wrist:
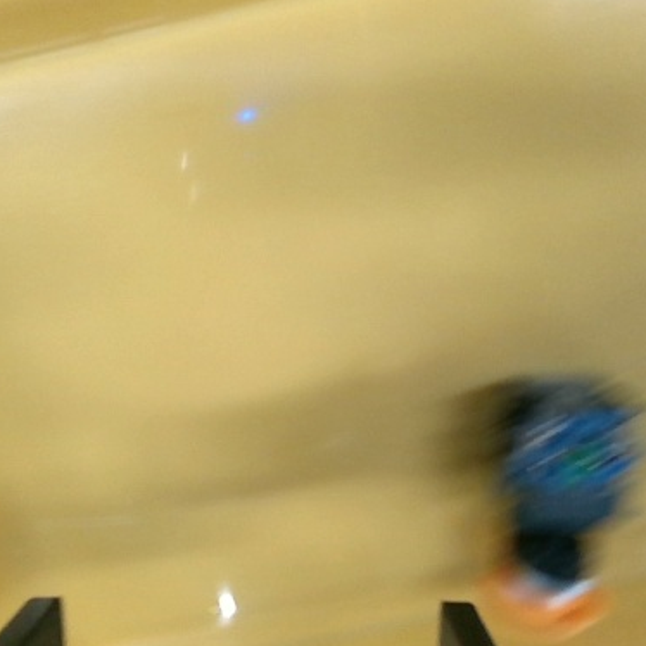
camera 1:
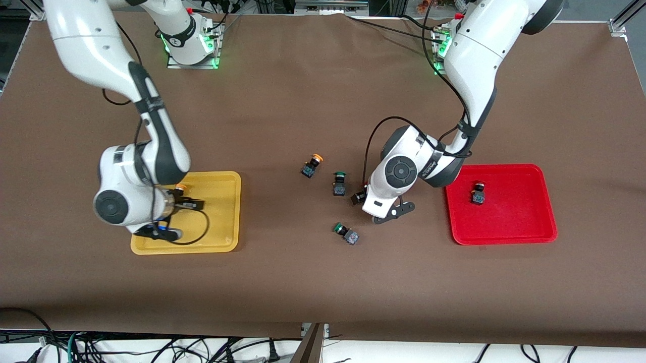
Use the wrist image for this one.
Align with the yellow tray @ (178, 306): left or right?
left
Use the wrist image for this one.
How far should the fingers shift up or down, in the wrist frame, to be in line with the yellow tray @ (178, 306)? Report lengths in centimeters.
up by 7.6
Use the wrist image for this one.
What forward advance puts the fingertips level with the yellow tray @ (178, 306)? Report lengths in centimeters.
4.7
